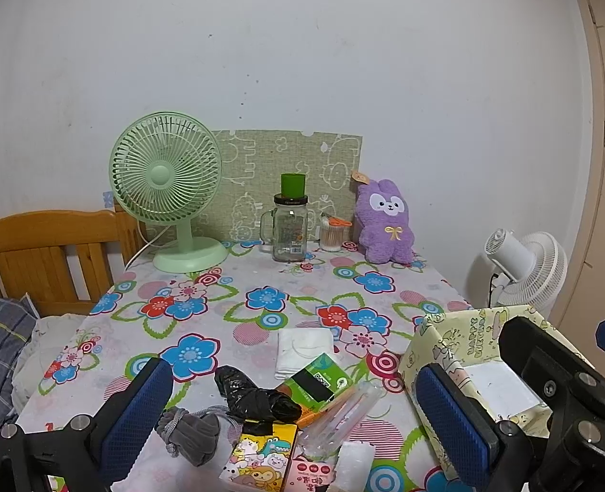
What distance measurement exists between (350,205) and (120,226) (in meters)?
0.601

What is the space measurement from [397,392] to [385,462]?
10.1 cm

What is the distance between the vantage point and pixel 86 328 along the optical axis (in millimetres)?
368

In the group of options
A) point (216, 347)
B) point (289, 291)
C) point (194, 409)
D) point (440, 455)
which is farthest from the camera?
point (289, 291)

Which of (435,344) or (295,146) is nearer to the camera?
(435,344)

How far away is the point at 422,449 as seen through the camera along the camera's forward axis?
227 mm

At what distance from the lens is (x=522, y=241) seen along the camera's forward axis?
748 mm

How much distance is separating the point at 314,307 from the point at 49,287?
85.6 centimetres

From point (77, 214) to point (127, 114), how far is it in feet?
0.984

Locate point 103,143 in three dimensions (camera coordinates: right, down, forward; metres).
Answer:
(-0.517, -0.287, 0.613)

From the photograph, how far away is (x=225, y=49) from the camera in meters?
0.584

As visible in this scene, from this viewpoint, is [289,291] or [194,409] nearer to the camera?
[194,409]

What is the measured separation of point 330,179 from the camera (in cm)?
73.6

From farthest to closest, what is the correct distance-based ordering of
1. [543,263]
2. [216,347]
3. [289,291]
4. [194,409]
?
[543,263] → [289,291] → [216,347] → [194,409]

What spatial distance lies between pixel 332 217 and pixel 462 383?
1.784ft

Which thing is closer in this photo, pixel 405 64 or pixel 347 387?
pixel 347 387

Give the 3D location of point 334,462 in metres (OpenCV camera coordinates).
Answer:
(0.032, 0.199, 0.219)

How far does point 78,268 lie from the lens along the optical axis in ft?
2.294

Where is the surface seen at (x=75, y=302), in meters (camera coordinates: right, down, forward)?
(-0.726, 0.159, 0.725)

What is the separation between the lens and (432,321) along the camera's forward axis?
28.5 cm

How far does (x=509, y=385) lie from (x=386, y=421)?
19.1 centimetres

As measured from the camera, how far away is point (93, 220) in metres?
0.640

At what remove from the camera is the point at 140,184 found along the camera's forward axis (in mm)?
458
